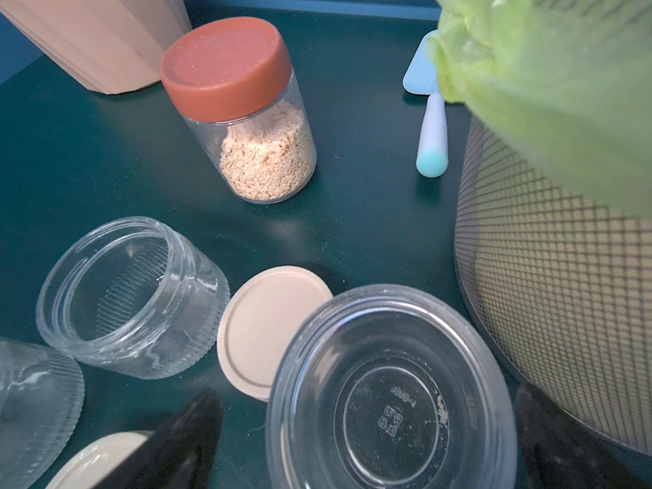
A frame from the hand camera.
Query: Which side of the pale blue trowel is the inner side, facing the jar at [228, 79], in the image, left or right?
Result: left
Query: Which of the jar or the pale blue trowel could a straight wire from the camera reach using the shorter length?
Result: the jar
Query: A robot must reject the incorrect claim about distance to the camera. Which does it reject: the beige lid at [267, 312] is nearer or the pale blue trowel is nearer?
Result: the pale blue trowel is nearer
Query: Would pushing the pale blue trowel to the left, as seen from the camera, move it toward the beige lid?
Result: yes
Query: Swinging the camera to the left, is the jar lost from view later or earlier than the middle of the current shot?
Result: later
